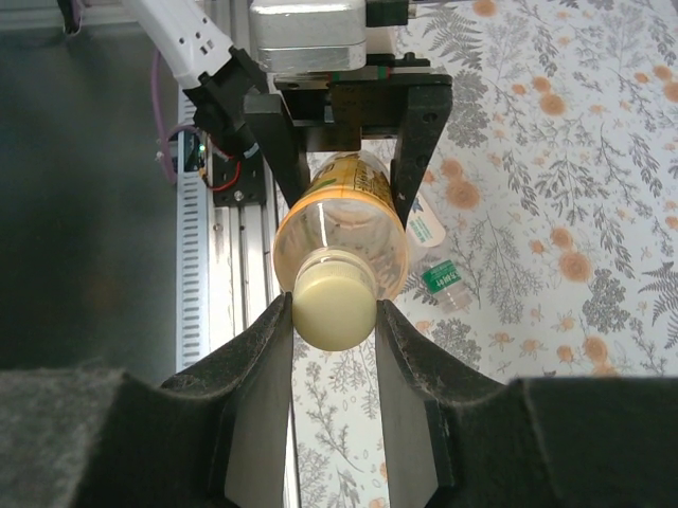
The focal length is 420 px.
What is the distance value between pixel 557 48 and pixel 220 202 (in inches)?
23.31

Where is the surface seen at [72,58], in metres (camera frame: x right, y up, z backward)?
(-0.420, 0.303, -0.646)

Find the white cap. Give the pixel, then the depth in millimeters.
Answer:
(334, 320), 142 millimeters

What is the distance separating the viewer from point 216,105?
466 millimetres

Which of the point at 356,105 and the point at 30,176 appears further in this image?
the point at 30,176

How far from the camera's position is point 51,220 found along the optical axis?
0.549m

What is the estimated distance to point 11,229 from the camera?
543mm

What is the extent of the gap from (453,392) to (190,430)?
21 mm

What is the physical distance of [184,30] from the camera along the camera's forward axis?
0.417 meters

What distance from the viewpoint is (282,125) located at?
0.709ft

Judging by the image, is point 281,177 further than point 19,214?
No

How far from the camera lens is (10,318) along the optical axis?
50.2 centimetres

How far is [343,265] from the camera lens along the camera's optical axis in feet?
0.481

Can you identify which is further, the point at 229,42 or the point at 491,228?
the point at 491,228

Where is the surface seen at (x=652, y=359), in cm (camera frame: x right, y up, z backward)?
(37.9, -13.0, -50.2)

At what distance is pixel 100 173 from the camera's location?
1.889ft

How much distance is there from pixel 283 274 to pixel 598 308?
0.489 metres

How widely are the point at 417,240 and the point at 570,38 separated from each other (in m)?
0.489
